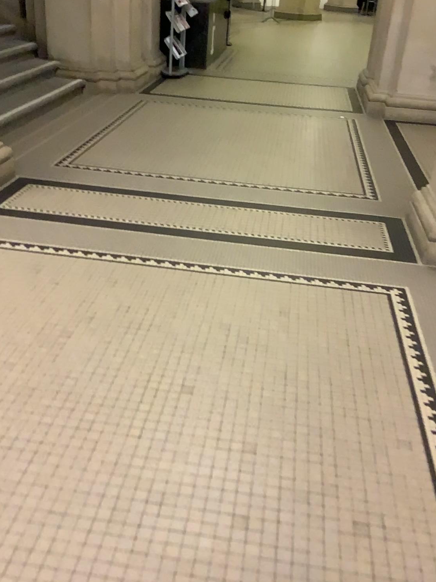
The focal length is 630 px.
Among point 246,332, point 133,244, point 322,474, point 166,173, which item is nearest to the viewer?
point 322,474

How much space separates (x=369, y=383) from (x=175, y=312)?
920mm

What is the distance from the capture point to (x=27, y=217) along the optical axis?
373 cm

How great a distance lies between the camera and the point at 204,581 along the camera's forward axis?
5.47 feet

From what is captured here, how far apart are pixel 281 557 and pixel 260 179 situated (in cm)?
330

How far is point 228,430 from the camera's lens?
2.19m

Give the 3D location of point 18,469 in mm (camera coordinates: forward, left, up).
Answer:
(1964, 616, -548)

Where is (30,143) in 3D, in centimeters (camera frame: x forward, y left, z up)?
(492, 149, 117)

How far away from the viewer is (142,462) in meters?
2.03

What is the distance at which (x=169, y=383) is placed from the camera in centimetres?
241

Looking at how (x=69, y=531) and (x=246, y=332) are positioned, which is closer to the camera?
(x=69, y=531)

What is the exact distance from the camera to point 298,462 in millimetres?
2071

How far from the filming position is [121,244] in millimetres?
3483

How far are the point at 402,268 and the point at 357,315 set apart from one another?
0.67 metres

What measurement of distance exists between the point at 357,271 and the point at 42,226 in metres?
1.82

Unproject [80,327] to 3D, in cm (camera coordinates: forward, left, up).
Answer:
(270, 59, -15)

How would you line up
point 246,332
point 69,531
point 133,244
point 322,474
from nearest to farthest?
point 69,531
point 322,474
point 246,332
point 133,244

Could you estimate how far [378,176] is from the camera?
4849mm

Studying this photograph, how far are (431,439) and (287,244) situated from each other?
65.9 inches

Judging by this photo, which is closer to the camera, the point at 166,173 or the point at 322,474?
the point at 322,474

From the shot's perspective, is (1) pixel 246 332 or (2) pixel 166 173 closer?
(1) pixel 246 332

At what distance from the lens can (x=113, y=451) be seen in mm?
2067

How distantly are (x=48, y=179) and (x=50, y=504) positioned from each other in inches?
116
